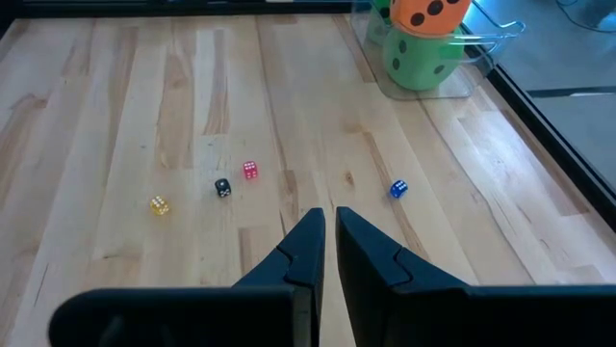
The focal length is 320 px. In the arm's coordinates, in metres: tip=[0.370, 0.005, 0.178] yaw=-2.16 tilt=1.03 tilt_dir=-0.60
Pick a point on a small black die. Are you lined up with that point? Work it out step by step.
Small black die: at (223, 187)
Going straight down, the gripper lands at: (312, 339)
Gap right in the picture: about -0.092 m
Gap up in the picture: about 0.136 m
Picture right, in the arm's axes = (cos(yaw), sin(yaw)) = (cos(-2.16), sin(-2.16)) = (-0.556, -0.831)
Picture up, in the arm's axes = (-sin(yaw), cos(yaw)) = (0.831, -0.556)
Move = gap right * picture right + gap up * picture up = -0.092 * (-0.556, -0.831) + 0.136 * (0.831, -0.556) = (0.164, 0.001) m
New position = tip + move = (0.370, 0.005) + (0.164, 0.001) = (0.534, 0.006) m
Length of the move = sqrt(0.164^2 + 0.001^2) = 0.164 m
Lined up (within 0.02 m)? 0.164 >= 0.02, so no
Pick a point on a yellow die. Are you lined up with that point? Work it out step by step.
Yellow die: at (159, 206)
Going straight down, the gripper lands at: (312, 339)
Gap right in the picture: about -0.153 m
Gap up in the picture: about 0.113 m
Picture right, in the arm's axes = (cos(yaw), sin(yaw)) = (cos(-2.16), sin(-2.16)) = (-0.556, -0.831)
Picture up, in the arm's axes = (-sin(yaw), cos(yaw)) = (0.831, -0.556)
Move = gap right * picture right + gap up * picture up = -0.153 * (-0.556, -0.831) + 0.113 * (0.831, -0.556) = (0.179, 0.064) m
New position = tip + move = (0.370, 0.005) + (0.179, 0.064) = (0.549, 0.069) m
Length of the move = sqrt(0.179^2 + 0.064^2) = 0.190 m
Lined up (within 0.02 m)? 0.190 >= 0.02, so no
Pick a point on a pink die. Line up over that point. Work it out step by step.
Pink die: at (248, 165)
Going straight down, the gripper lands at: (312, 339)
Gap right in the picture: about -0.070 m
Gap up in the picture: about 0.168 m
Picture right, in the arm's axes = (cos(yaw), sin(yaw)) = (cos(-2.16), sin(-2.16)) = (-0.556, -0.831)
Picture up, in the arm's axes = (-sin(yaw), cos(yaw)) = (0.831, -0.556)
Move = gap right * picture right + gap up * picture up = -0.070 * (-0.556, -0.831) + 0.168 * (0.831, -0.556) = (0.179, -0.035) m
New position = tip + move = (0.370, 0.005) + (0.179, -0.035) = (0.549, -0.030) m
Length of the move = sqrt(0.179^2 + (-0.035)^2) = 0.182 m
Lined up to begin with (within 0.02 m)? 0.182 >= 0.02, so no
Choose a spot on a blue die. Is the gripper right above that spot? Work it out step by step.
Blue die: at (398, 188)
Going straight down, the gripper lands at: (312, 339)
Gap right in the picture: about 0.092 m
Gap up in the picture: about 0.146 m
Picture right, in the arm's axes = (cos(yaw), sin(yaw)) = (cos(-2.16), sin(-2.16)) = (-0.556, -0.831)
Picture up, in the arm's axes = (-sin(yaw), cos(yaw)) = (0.831, -0.556)
Move = gap right * picture right + gap up * picture up = 0.092 * (-0.556, -0.831) + 0.146 * (0.831, -0.556) = (0.070, -0.158) m
New position = tip + move = (0.370, 0.005) + (0.070, -0.158) = (0.440, -0.153) m
Length of the move = sqrt(0.070^2 + (-0.158)^2) = 0.173 m
Lined up (within 0.02 m)? 0.173 >= 0.02, so no
